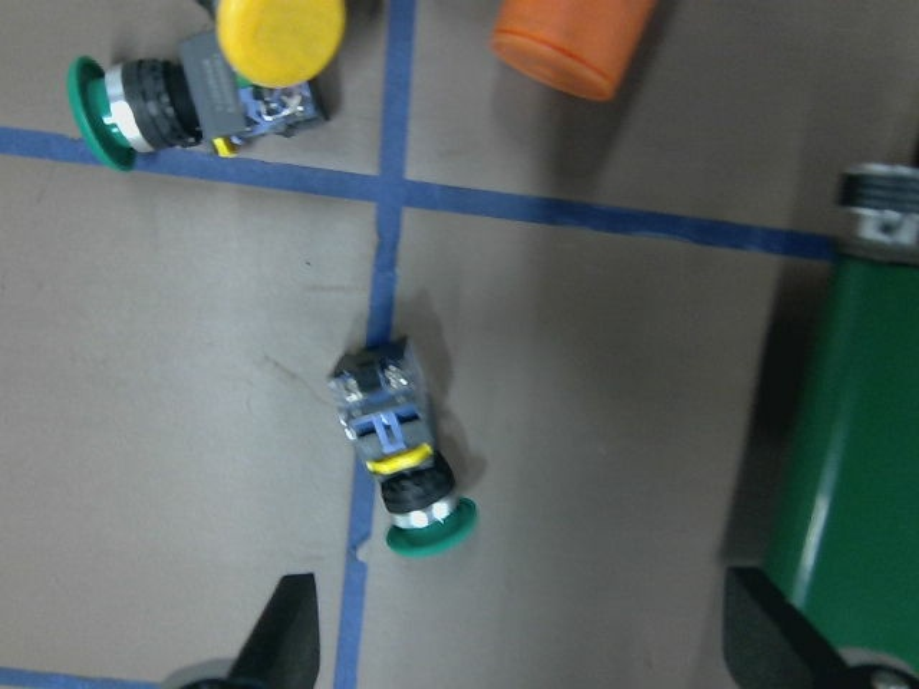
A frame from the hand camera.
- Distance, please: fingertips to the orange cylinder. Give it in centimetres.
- ~16.1 cm
